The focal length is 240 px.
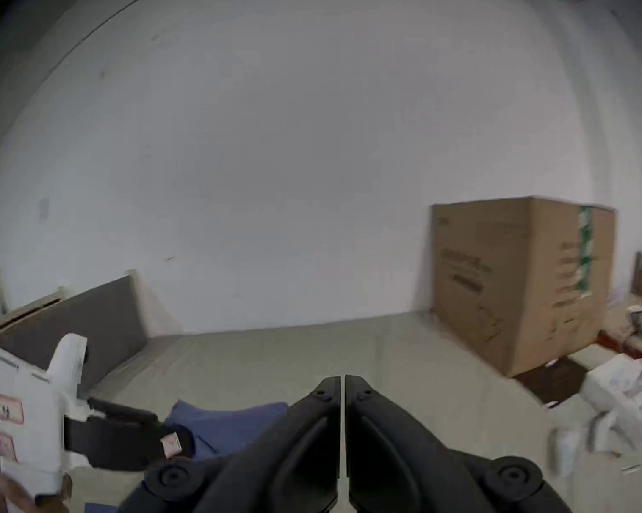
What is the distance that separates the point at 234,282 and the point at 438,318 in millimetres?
928

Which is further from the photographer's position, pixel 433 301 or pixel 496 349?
pixel 433 301

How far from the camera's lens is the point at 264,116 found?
95.2cm

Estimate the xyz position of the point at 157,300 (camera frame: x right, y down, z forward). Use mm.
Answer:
(-859, 206, 1064)

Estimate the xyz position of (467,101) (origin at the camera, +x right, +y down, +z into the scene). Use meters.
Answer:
(0.708, -0.807, 0.906)

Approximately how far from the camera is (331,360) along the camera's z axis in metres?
0.754

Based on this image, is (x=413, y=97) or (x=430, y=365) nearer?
(x=430, y=365)

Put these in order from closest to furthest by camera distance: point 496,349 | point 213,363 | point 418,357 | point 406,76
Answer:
point 496,349
point 418,357
point 213,363
point 406,76

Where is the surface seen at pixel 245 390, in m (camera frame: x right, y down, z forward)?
(-0.232, 0.393, 0.623)

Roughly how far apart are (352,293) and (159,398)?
2.863ft

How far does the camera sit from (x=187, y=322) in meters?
1.078

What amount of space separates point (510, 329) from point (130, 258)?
1627 mm

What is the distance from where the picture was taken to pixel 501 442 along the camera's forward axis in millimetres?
289

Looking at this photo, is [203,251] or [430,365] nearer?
[430,365]

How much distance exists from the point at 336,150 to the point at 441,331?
2.813ft

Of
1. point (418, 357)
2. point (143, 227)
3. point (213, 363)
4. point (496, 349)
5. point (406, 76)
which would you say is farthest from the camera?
point (143, 227)

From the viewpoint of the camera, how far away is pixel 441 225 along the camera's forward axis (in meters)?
0.919

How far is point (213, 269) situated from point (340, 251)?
1.925ft

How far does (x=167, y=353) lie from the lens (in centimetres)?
88.6

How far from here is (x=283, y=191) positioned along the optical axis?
3.282ft

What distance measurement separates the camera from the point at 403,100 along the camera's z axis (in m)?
0.924

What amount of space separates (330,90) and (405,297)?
3.322ft

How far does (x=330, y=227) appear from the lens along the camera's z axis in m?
1.021
